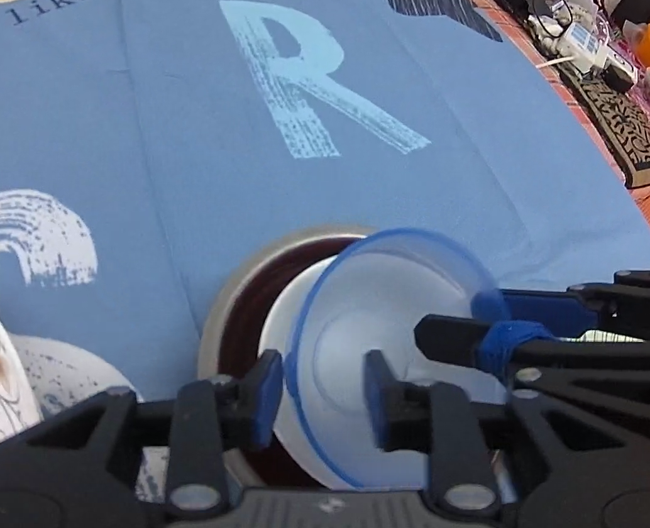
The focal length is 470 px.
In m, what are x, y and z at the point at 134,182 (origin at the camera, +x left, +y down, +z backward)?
(0.113, -0.048, -0.260)

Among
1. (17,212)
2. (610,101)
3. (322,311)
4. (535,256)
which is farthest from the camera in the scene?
(610,101)

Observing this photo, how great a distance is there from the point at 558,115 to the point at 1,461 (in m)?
0.541

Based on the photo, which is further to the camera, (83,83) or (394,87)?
(394,87)

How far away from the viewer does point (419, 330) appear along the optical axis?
0.179 m

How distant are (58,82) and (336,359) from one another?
0.277 metres

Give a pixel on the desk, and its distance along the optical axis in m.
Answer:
[132, 112], 0.286 m

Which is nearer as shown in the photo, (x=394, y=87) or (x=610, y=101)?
(x=394, y=87)

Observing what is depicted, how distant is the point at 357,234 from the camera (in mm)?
232

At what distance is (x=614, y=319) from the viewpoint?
0.165 metres

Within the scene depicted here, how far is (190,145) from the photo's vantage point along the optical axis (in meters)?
0.286

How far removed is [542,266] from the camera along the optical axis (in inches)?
12.85

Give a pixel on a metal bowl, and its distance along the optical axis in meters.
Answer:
(246, 307), 0.196 meters

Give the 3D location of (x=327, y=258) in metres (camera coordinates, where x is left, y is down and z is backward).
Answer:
(-0.001, -0.003, -0.222)

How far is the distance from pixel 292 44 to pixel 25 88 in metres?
0.224

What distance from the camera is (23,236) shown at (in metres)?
0.222

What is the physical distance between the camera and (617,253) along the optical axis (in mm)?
368

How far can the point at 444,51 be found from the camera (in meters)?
0.447

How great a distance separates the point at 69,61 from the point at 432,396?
1.132 feet
